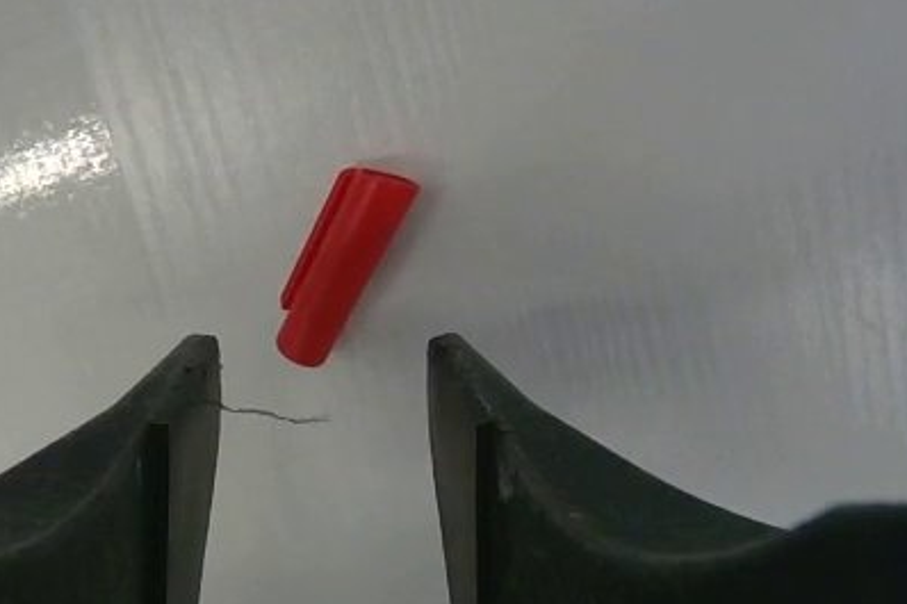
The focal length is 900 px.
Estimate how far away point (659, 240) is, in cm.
16.4
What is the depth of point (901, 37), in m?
0.15
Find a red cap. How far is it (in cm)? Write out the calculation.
Position in the image: (368, 203)
Opposite edges: (285, 354), (383, 174)
Size in pixels = sqrt((383 - 285)^2 + (354 - 174)^2) = 205 px
Real size: about 4.0 cm
Depth = focal length * real size / size in pixels = 900 * 4.0 / 205 = 17.6 cm
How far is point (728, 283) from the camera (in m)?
0.16
